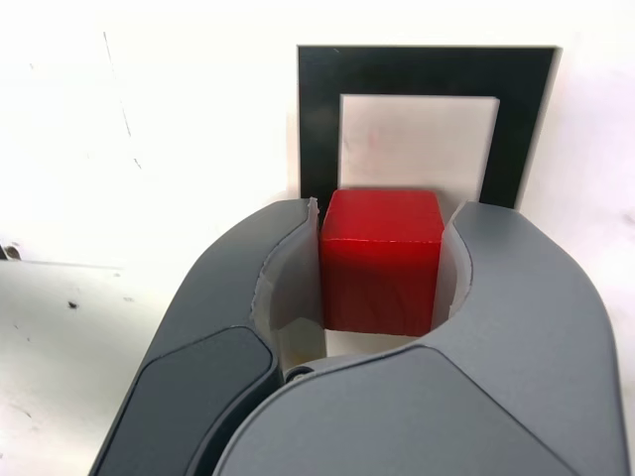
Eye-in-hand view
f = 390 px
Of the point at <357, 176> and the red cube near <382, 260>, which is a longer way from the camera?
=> the point at <357, 176>
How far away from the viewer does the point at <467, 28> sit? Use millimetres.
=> 141 mm
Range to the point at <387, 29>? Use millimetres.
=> 144 mm
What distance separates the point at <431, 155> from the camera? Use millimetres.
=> 164 mm
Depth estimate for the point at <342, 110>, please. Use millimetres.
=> 159 mm
